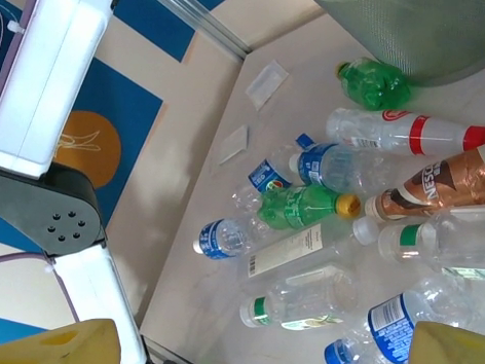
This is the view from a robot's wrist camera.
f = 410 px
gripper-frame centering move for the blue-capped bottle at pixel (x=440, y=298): Right: 6.7 in, down: 7.5 in.
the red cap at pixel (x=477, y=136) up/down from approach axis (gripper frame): Down: 2.3 in.
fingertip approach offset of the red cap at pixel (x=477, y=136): 12.9 in.
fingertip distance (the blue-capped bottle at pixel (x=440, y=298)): 13.6 in.
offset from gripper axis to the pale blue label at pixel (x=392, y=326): Right: 4.5 in, down: 7.6 in.
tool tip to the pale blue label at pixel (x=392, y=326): 11.8 in.
